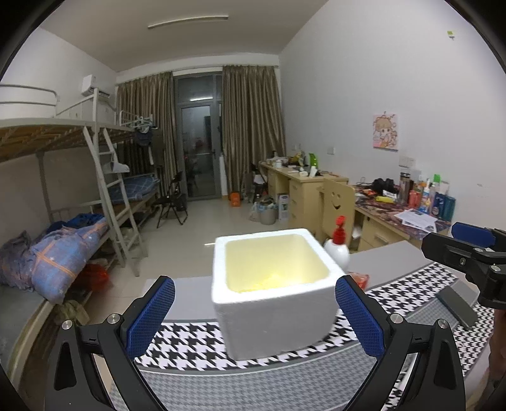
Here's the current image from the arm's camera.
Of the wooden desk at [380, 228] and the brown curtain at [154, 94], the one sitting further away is the brown curtain.
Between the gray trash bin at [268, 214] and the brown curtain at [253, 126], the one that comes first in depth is the gray trash bin.
